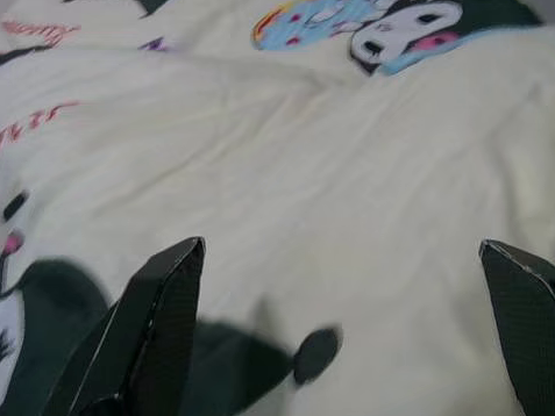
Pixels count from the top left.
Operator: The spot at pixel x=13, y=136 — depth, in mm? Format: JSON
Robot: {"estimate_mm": 295}
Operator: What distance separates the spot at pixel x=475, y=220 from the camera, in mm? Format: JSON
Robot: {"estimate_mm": 141}
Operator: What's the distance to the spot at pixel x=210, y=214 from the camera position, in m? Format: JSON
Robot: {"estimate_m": 0.189}
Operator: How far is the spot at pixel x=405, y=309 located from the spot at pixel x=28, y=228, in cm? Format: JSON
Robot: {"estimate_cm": 17.1}
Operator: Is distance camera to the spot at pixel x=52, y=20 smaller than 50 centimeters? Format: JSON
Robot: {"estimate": false}
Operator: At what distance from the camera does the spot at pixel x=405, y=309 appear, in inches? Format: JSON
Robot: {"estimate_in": 5.0}
